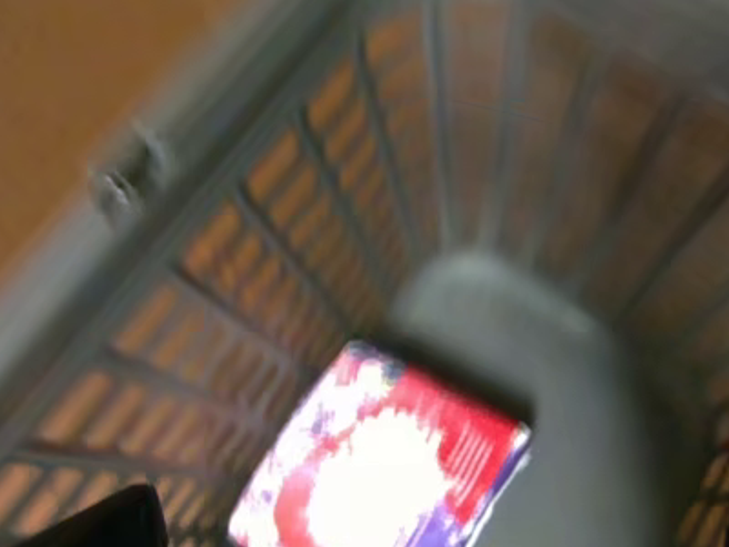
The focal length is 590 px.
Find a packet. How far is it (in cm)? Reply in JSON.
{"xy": [385, 484], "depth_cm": 32.9}
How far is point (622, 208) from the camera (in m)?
0.293
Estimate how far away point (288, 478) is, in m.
0.331
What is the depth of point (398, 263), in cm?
37.0
